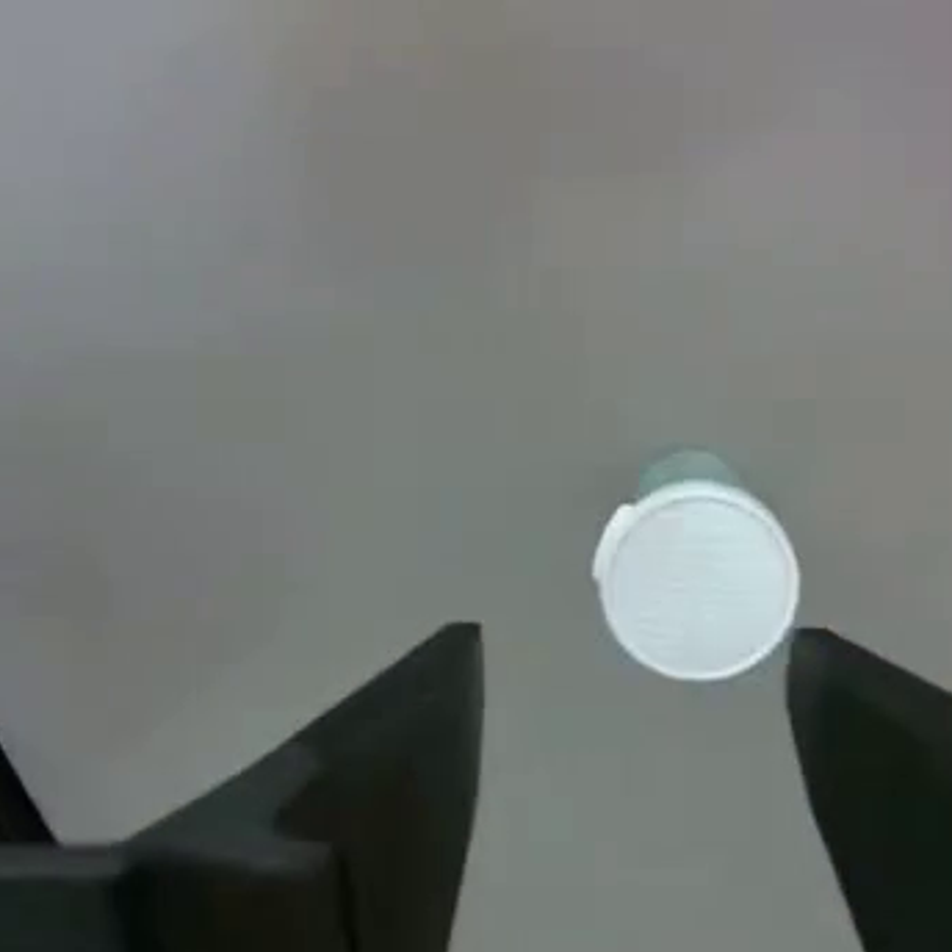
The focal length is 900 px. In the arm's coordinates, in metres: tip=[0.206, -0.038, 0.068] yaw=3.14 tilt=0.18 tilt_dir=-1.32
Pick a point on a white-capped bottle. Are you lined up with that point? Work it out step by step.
White-capped bottle: pixel (696, 579)
Spot straight below the gripper: (636, 620)
Error right in the picture: about 0.009 m
Error up in the picture: about 0.005 m
Picture right, in the arm's axes = (cos(yaw), sin(yaw)) = (cos(3.14), sin(3.14)) = (-1.000, 0.002)
Picture up, in the arm's axes = (-sin(yaw), cos(yaw)) = (-0.002, -1.000)
Move = error right * picture right + error up * picture up = 0.009 * (-1.000, 0.002) + 0.005 * (-0.002, -1.000) = (-0.009, -0.005) m
Target = tip + move = (0.206, -0.038) + (-0.009, -0.005) = (0.197, -0.043) m
Distance to move = sqrt((-0.009)^2 + (-0.005)^2) = 0.010 m
Lined up (within 0.02 m)? 0.010 < 0.02, so yes
